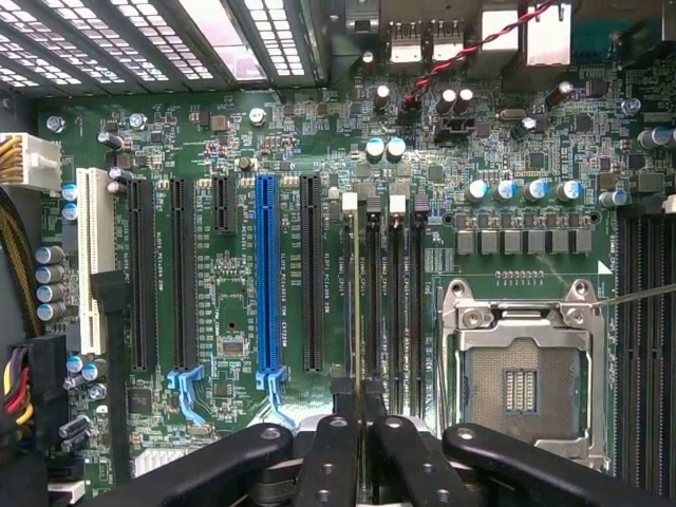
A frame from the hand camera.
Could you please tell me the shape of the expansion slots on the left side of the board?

They are long, narrow rectangles.

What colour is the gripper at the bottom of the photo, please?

The gripper is mostly black.

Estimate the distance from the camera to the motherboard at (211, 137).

19.9 centimetres

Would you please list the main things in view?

In view are a circuit board with expansion slots, memory slots, a processor socket, capacitors, some cables and a robotic gripper.

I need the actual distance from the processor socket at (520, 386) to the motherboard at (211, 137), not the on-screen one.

18.6 centimetres

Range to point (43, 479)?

18.2 centimetres

